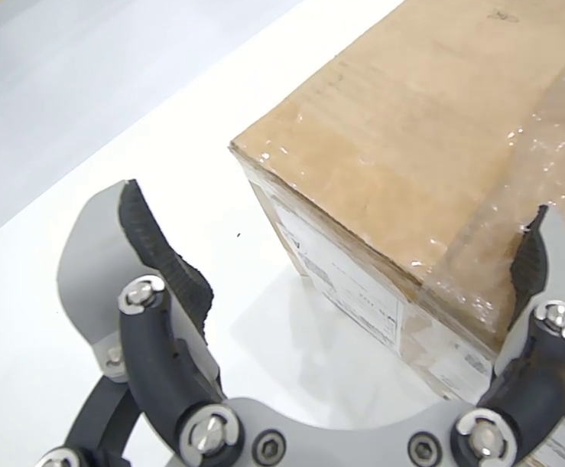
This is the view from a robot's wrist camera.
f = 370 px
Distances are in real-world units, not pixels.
what is distance between the point at (501, 16) and the point at (521, 308)
Roughly is fine. Reply in plain English. Answer: In the real scene, the point at (501, 16) and the point at (521, 308) are separated by 151 mm, point to point.
Taking depth into account, what's the distance between the point at (111, 412) and the point at (525, 122)? Roughly is fine. Reply in plain English. Answer: The point at (111, 412) and the point at (525, 122) sit about 160 mm from each other.
How far away does the point at (521, 308) sit from the point where this was shot? Roughly is fine. Reply in plain English. Answer: The point at (521, 308) is at a depth of 89 mm.
Is the point at (111, 412) more in the foreground than the point at (525, 122)? (Y/N) Answer: Y
Work out whether the point at (388, 164) or the point at (273, 90) is the more distant one. Reply in plain English. Answer: When the point at (388, 164) and the point at (273, 90) are compared by camera distance, the farther is the point at (273, 90).
How far is the point at (375, 232) from me, looking through this camera? Roughly is fine. Reply in plain English. Answer: Measured from the camera, the point at (375, 232) is 121 mm away.
Could you estimate how far the point at (501, 16) is from the camera? Roughly is fine. Reply in plain English. Answer: The estimated depth of the point at (501, 16) from the camera is 155 mm.
